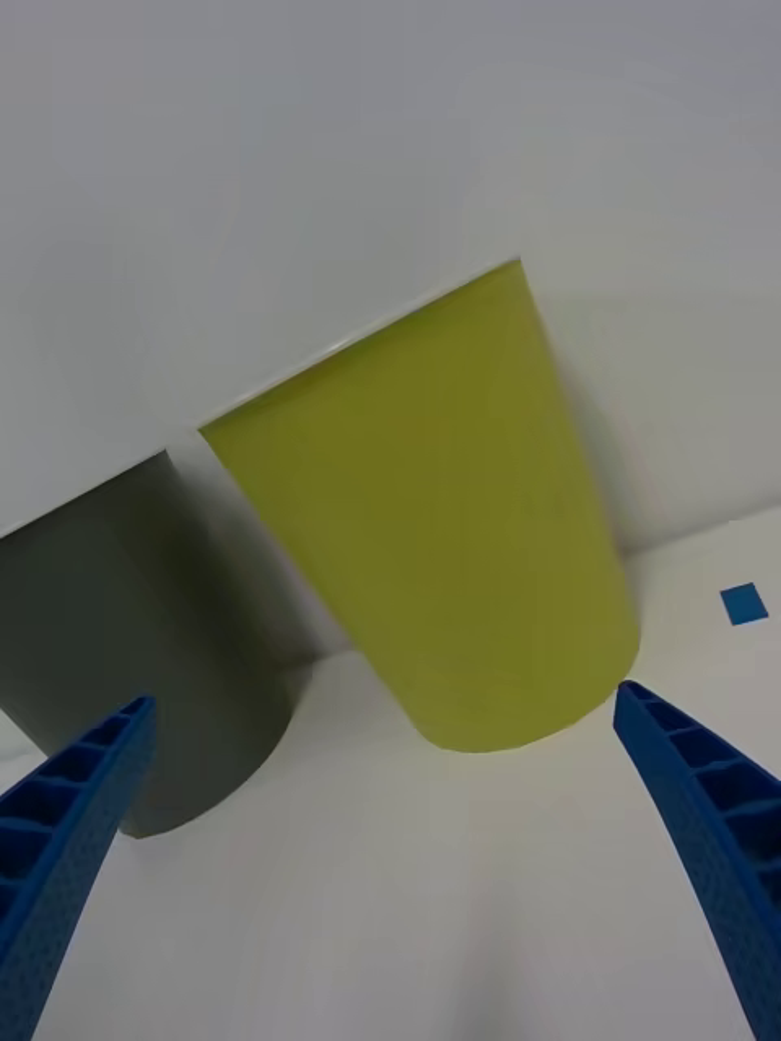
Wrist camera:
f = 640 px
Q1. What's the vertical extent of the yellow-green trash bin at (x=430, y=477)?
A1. about 22.4cm

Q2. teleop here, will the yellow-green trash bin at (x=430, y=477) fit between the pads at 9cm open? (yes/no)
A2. no

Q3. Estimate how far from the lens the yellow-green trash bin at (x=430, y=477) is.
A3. about 29.3cm

